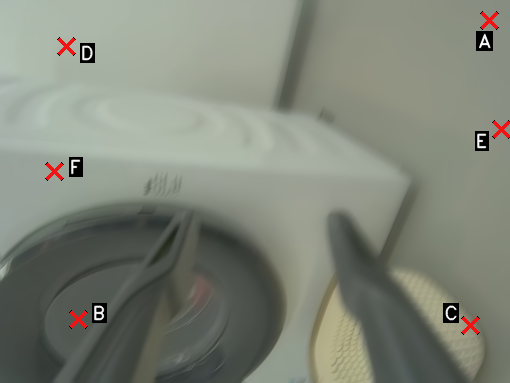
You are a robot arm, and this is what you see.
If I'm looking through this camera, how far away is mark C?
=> 44.5 cm
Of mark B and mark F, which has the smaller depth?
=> Mark F
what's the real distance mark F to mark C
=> 58.2 cm
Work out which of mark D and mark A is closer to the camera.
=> Mark A
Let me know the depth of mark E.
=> 45.6 cm
